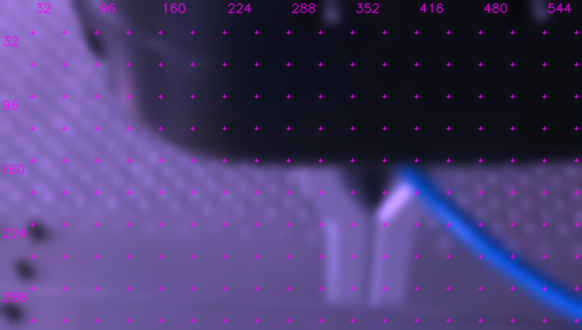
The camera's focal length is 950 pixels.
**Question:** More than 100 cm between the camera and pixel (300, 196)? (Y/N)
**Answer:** N

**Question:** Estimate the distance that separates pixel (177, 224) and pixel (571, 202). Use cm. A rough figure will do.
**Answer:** approx. 24 cm

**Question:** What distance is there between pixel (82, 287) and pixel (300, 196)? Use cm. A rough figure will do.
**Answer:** approx. 15 cm

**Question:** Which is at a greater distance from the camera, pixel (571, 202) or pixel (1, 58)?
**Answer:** pixel (1, 58)

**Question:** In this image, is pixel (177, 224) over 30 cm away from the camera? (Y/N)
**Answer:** Y

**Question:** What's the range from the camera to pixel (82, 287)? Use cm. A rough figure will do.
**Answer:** approx. 55 cm

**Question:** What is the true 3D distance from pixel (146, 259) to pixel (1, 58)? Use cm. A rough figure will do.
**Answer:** approx. 22 cm

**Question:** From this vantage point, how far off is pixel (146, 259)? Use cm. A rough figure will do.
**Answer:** approx. 56 cm

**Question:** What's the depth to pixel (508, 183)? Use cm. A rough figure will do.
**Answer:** approx. 61 cm

